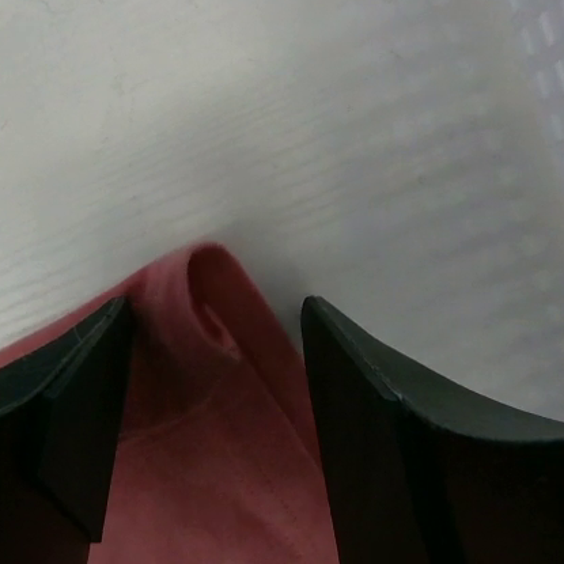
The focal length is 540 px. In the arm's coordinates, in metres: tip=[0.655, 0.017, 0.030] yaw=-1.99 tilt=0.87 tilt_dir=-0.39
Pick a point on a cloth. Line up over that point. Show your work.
Cloth: pixel (218, 483)
Going straight down, the gripper lands at: (216, 310)
Error right in the picture ≈ 0.000 m
Error up in the picture ≈ -0.050 m
Picture right, in the arm's axes = (cos(yaw), sin(yaw)) = (cos(-1.99), sin(-1.99)) = (-0.407, -0.913)
Picture up, in the arm's axes = (-sin(yaw), cos(yaw)) = (0.913, -0.407)
Move = error right × picture right + error up × picture up = 0.000 × (-0.407, -0.913) + (-0.050) × (0.913, -0.407) = (-0.046, 0.020) m
Target = tip + move = (0.655, 0.017) + (-0.046, 0.020) = (0.609, 0.037) m
Distance to move = √((-0.046)² + 0.020²) = 0.050 m
Lined up already (within 0.02 m)? 0.050 ≥ 0.02, so no
